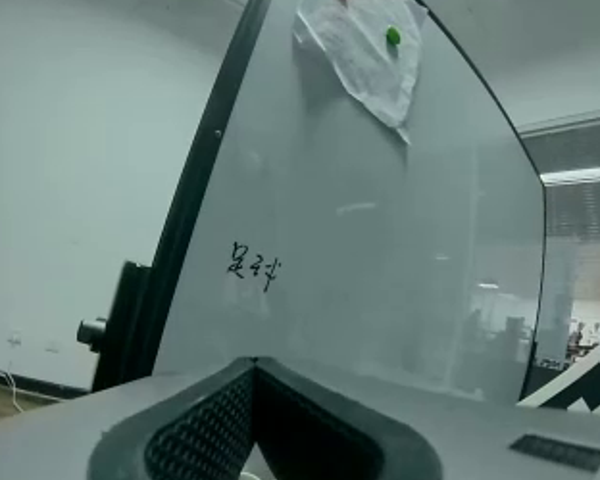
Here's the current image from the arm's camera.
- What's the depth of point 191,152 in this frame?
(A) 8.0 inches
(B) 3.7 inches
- A
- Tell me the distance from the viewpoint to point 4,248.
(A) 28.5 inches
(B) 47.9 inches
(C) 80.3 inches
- B
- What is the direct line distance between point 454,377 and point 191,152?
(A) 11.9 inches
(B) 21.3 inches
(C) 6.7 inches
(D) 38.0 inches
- B
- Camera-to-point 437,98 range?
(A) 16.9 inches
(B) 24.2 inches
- A
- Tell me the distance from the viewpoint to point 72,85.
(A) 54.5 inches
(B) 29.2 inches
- A
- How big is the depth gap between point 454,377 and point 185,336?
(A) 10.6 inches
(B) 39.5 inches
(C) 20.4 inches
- A
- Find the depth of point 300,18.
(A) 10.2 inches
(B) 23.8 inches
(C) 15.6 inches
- A
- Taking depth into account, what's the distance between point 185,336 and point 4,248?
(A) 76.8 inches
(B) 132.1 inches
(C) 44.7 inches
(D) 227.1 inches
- A
